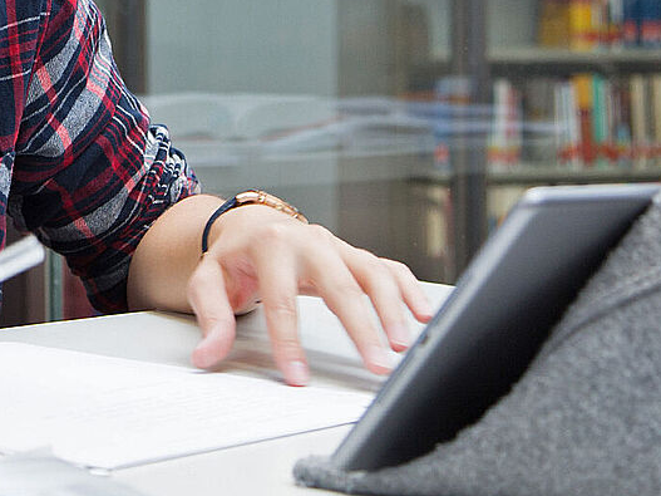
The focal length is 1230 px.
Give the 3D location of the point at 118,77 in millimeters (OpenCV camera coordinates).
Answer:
(-204, -165, 1178)

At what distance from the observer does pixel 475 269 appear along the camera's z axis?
377 millimetres

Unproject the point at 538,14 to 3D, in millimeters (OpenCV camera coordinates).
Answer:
(434, -491, 2679)

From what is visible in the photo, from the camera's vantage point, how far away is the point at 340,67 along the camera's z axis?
114 inches

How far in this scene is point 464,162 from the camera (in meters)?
2.77

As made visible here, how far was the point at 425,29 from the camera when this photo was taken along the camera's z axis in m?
2.81

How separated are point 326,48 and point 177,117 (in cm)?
38

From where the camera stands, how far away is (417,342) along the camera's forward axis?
16.2 inches

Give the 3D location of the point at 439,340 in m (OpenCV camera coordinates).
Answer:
(0.03, 0.03, 0.40)

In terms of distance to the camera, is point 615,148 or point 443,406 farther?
point 615,148

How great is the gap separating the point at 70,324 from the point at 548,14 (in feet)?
6.49

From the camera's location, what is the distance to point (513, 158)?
108 inches

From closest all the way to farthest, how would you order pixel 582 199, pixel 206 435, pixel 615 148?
pixel 582 199
pixel 206 435
pixel 615 148

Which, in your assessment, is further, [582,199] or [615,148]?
[615,148]

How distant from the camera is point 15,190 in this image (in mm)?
1139

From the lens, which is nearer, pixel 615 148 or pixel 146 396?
pixel 146 396

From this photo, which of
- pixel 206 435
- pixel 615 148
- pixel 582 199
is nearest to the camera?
pixel 582 199

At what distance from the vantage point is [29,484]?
0.42m

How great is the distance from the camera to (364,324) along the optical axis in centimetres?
72

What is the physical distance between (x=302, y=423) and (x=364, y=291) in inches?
8.1

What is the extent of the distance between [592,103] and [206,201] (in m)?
1.72

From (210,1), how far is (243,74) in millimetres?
191

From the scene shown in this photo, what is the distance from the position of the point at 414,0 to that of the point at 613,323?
98.8 inches
